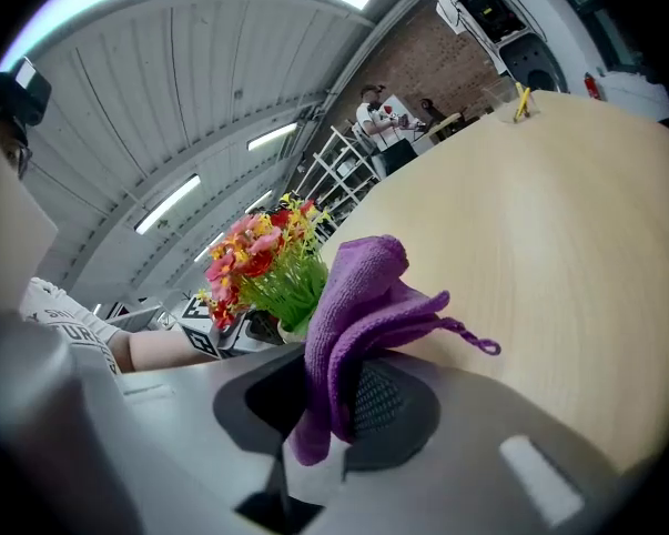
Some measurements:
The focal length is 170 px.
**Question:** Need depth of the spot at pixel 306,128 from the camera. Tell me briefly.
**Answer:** The spot at pixel 306,128 sits about 3.86m away.

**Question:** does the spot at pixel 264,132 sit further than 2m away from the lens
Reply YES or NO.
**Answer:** YES

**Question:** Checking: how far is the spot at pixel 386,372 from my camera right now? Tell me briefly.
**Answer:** The camera is 0.08m from the spot at pixel 386,372.

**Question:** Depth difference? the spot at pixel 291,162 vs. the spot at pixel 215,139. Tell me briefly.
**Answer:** I'd say 3.17m.

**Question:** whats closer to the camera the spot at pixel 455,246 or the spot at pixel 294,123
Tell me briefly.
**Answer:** The spot at pixel 455,246, by the look of it.

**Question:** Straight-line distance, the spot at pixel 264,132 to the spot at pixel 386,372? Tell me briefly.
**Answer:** approx 4.55m

